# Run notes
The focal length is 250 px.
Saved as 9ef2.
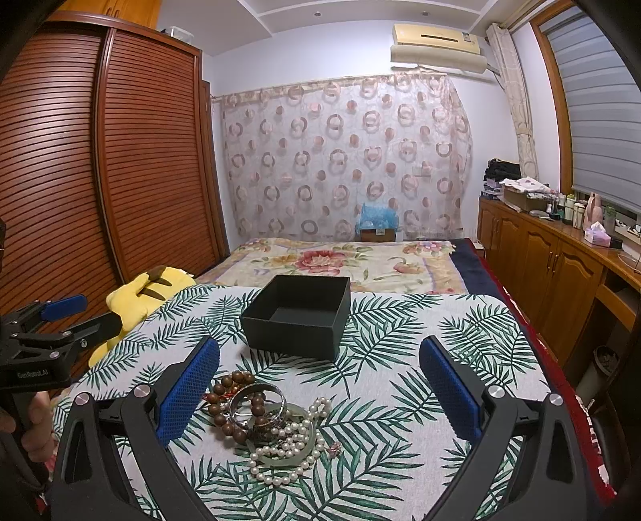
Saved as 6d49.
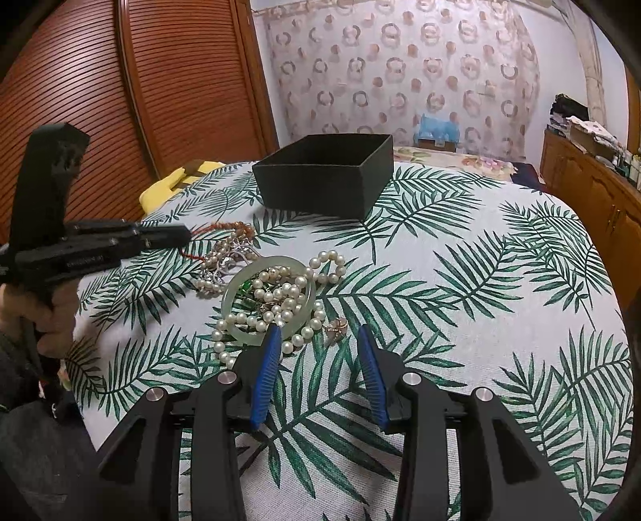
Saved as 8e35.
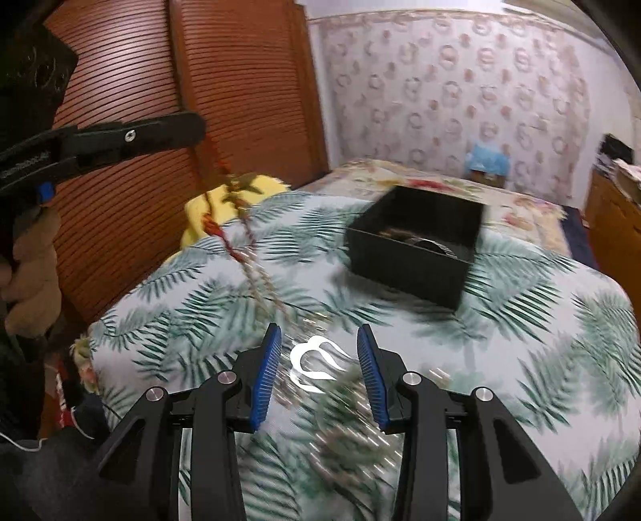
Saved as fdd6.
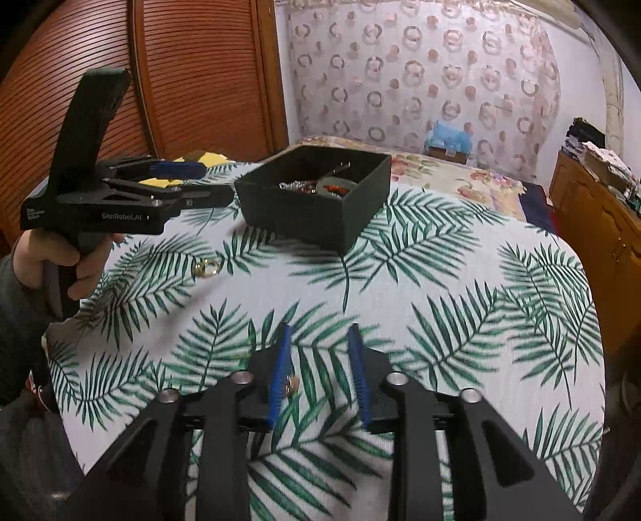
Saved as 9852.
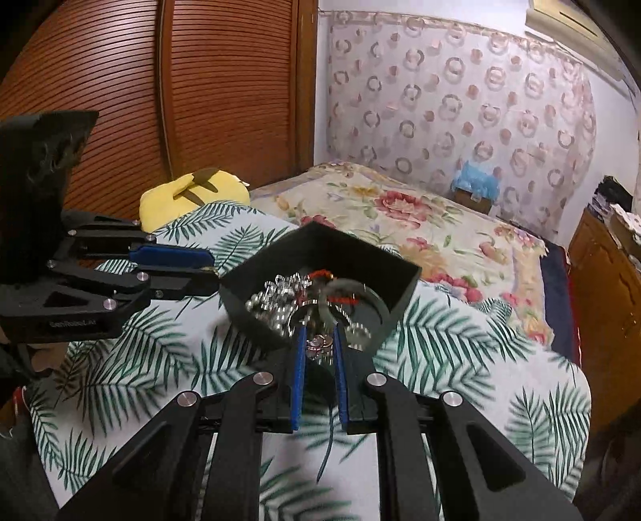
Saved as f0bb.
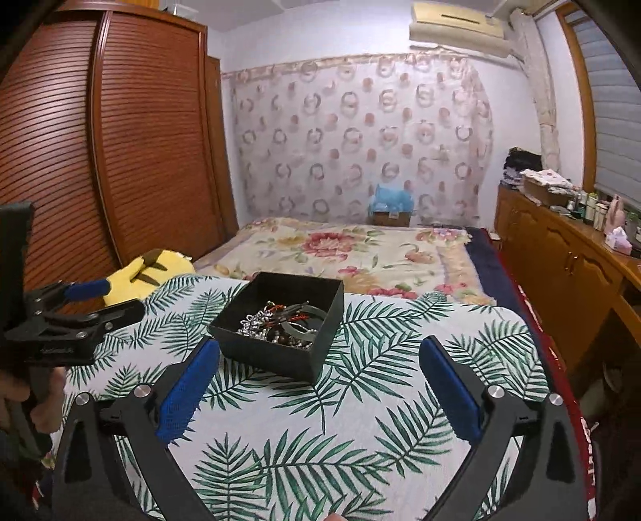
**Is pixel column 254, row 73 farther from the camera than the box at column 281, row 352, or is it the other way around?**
The farther one is pixel column 254, row 73.

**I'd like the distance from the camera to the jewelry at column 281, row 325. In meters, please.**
It's roughly 0.30 metres from the lens.

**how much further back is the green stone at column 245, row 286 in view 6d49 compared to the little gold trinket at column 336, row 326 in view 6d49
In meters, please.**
0.03 metres.

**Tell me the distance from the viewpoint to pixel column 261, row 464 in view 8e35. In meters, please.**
Looks like 0.13 metres.

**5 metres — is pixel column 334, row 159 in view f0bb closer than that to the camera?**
yes

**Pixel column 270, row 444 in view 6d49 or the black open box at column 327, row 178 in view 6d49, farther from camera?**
The black open box at column 327, row 178 in view 6d49, it's more distant.

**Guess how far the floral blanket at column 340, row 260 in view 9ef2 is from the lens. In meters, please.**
It's roughly 1.32 metres from the lens.

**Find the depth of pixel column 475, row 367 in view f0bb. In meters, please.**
Somewhere near 0.23 metres.

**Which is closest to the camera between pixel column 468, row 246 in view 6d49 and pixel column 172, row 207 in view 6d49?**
Pixel column 468, row 246 in view 6d49 is closer to the camera.

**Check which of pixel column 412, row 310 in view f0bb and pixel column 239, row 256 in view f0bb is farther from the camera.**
I'd go with pixel column 239, row 256 in view f0bb.

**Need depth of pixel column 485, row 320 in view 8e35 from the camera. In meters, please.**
Depth: 0.18 metres.

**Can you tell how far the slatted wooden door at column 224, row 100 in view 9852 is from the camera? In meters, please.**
The camera is 0.78 metres from the slatted wooden door at column 224, row 100 in view 9852.

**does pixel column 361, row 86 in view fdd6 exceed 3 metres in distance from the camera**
no

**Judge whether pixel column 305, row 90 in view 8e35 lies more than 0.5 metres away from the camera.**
yes

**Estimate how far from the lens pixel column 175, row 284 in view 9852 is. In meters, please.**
About 0.12 metres from the camera.

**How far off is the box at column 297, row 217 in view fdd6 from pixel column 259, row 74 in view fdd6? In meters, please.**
Straight line: 1.31 metres.

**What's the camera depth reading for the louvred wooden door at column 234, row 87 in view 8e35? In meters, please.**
Somewhere near 0.77 metres.

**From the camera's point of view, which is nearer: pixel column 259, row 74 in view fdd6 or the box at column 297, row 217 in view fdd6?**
The box at column 297, row 217 in view fdd6 is in front.

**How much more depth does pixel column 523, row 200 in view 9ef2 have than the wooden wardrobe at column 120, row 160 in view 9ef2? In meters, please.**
The gap is 0.49 metres.

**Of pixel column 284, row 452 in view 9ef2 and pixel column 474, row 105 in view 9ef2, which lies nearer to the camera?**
It looks like pixel column 284, row 452 in view 9ef2 is nearer.

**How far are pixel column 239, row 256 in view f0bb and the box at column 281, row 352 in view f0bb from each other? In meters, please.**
That's roughly 0.97 metres.

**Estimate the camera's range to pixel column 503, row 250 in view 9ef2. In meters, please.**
Depth: 1.48 metres.

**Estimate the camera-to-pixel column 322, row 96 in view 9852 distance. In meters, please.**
1.82 metres or so.

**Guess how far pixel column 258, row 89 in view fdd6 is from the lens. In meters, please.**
The camera is 1.06 metres from pixel column 258, row 89 in view fdd6.

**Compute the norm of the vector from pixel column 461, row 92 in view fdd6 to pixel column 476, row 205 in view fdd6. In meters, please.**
Somewhere around 1.85 metres.

